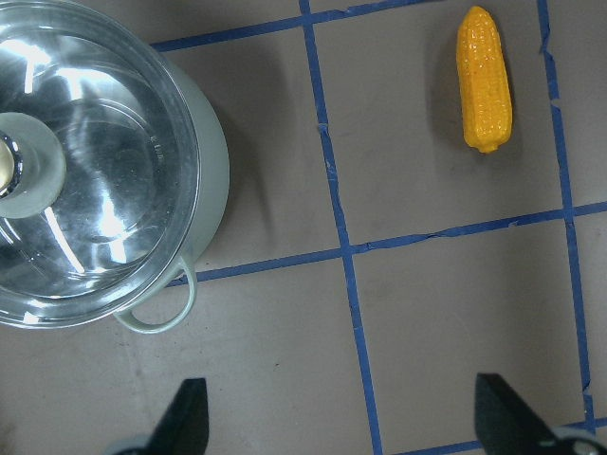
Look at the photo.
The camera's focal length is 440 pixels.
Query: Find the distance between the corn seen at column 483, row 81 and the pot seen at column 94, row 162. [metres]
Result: 0.371 m
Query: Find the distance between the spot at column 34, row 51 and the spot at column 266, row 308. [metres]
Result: 0.307 m
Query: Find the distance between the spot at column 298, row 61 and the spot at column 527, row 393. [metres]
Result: 0.426 m
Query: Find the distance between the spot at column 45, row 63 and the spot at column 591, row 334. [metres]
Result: 0.584 m
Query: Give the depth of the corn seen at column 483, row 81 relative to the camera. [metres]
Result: 0.406 m
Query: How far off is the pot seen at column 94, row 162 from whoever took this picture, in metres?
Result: 0.411 m
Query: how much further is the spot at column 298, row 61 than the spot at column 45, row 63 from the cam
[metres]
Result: 0.078 m
